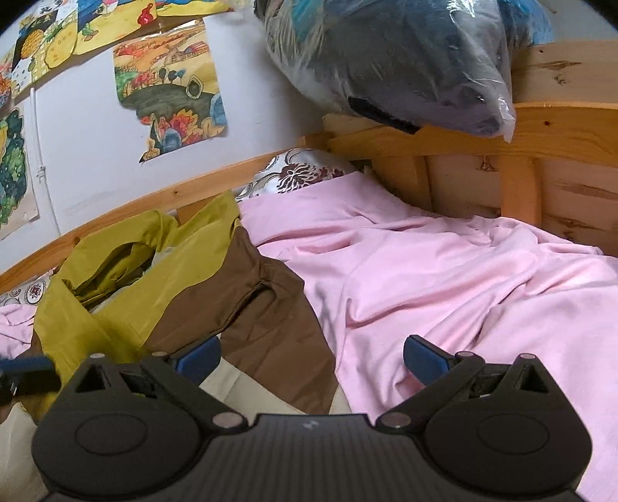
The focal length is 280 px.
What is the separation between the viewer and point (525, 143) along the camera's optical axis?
0.20 meters

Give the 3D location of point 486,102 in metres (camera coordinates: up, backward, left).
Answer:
(0.123, -0.158, -0.131)

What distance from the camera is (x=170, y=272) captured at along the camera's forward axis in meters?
0.39

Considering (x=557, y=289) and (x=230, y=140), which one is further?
(x=230, y=140)

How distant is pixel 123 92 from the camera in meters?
0.51

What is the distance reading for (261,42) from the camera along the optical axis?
0.58 metres

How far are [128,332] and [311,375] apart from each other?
0.28m

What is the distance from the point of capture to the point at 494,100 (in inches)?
6.00

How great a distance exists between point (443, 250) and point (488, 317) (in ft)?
0.41

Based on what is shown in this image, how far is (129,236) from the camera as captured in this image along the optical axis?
473 mm

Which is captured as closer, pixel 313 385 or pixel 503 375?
pixel 503 375

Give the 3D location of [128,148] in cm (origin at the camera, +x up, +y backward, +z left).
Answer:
(29.7, -56.6, 46.1)

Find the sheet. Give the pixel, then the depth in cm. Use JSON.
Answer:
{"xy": [444, 278], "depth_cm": 20.6}

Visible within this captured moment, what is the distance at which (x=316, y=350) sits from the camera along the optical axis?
0.691 feet

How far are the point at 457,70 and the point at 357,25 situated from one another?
12.9 centimetres

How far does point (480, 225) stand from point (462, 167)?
8.9cm

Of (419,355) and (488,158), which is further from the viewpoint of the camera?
(488,158)

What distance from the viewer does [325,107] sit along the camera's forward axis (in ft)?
1.51
